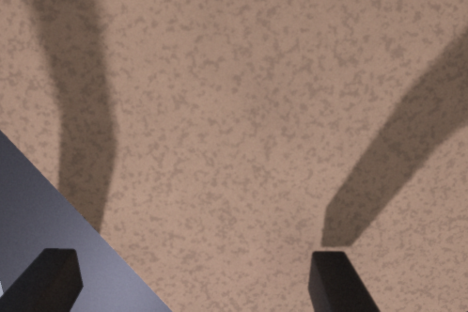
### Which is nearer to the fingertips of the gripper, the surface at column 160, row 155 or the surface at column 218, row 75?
surface at column 160, row 155

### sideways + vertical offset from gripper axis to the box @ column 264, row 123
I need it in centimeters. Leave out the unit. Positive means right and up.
+1.9, +4.3

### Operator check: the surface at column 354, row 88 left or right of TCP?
right

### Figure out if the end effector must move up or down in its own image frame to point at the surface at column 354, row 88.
up

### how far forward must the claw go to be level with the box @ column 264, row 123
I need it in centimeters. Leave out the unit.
0.7

